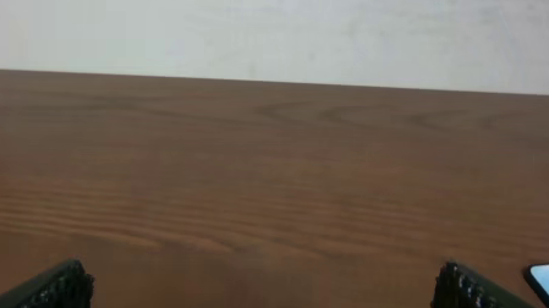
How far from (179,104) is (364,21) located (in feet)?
0.940

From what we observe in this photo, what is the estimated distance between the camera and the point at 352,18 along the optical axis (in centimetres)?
55.9

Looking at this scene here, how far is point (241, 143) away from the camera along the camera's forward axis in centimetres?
46.4

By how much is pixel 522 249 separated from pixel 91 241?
1.180 feet

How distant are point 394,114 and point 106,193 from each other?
0.369 m

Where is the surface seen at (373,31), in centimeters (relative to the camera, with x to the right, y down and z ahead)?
(14.2, -17.6, 56.7)

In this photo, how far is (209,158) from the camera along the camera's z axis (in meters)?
0.435

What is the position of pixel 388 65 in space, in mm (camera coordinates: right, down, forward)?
(169, -132, 592)

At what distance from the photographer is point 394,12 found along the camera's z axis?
1.811 ft

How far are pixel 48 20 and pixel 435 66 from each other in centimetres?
58.8

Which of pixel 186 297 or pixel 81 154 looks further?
pixel 81 154

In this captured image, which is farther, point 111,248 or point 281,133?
point 281,133

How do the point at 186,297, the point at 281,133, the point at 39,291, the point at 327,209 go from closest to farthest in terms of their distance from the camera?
the point at 39,291
the point at 186,297
the point at 327,209
the point at 281,133

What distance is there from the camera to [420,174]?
423 millimetres

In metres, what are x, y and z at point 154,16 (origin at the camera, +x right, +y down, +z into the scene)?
(-0.176, -0.202, 0.573)

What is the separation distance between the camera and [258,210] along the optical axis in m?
0.366

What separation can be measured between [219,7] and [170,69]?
12.6cm

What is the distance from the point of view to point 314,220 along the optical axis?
35.7cm

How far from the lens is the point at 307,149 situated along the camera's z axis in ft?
1.494

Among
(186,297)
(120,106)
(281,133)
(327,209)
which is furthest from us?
(120,106)

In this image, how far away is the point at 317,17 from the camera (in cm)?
56.1

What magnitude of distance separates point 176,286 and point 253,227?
83mm
